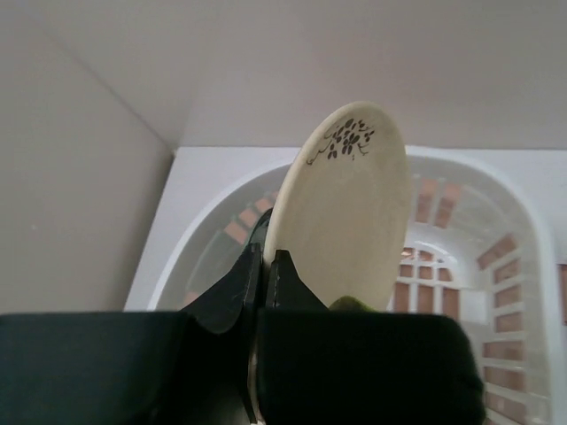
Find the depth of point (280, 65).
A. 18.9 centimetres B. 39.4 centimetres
B. 39.4 centimetres
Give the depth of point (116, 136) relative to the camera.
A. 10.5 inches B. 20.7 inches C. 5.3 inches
B. 20.7 inches
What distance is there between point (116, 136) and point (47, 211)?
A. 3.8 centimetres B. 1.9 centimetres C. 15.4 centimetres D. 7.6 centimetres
C. 15.4 centimetres
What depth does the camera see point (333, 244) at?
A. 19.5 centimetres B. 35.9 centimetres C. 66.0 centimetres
A. 19.5 centimetres
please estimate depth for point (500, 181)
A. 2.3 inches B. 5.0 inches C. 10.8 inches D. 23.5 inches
C. 10.8 inches
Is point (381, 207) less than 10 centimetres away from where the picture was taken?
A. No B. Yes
A. No
